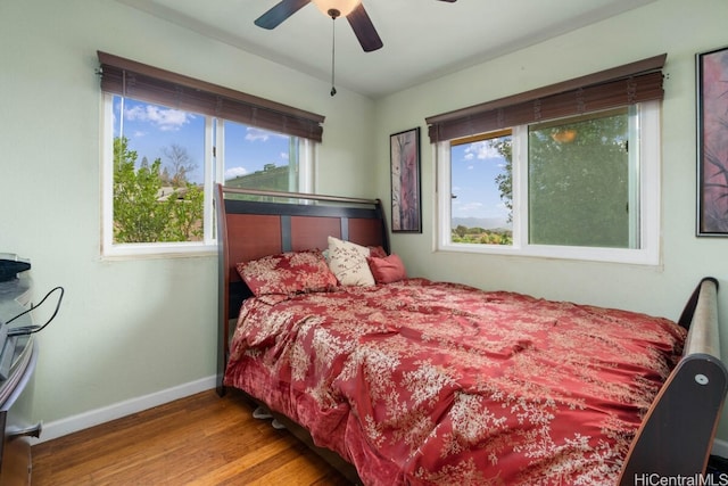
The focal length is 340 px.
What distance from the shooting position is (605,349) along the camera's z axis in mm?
1354

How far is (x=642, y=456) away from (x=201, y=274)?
247 cm

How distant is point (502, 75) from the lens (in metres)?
2.68

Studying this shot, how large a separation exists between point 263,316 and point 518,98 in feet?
7.62

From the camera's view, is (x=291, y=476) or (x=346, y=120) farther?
(x=346, y=120)

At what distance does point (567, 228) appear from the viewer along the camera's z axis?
8.08 ft

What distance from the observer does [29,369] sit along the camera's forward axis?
28.7 inches

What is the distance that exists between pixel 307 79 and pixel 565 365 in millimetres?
2895

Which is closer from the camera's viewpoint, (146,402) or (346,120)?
(146,402)

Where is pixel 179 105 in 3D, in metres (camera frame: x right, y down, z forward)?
(-1.21, -0.90, 2.26)

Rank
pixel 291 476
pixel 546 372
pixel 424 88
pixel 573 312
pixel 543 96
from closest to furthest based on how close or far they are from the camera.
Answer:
pixel 546 372 < pixel 291 476 < pixel 573 312 < pixel 543 96 < pixel 424 88

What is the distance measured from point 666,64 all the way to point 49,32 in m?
3.45

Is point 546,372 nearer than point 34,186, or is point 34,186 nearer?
point 546,372

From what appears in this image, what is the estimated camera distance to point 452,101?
9.80 ft

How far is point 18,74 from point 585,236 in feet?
11.4

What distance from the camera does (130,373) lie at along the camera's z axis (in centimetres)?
215

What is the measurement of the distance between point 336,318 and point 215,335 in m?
1.24

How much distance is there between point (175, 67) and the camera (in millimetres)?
2289

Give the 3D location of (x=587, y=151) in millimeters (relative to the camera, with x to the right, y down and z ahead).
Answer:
(1541, -628, 2373)

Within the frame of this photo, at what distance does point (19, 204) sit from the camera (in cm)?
179

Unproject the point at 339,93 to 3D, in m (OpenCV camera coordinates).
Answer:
(-0.24, -1.44, 3.33)

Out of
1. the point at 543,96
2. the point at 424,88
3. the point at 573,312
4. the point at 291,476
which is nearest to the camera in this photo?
the point at 291,476

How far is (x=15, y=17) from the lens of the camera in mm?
1776
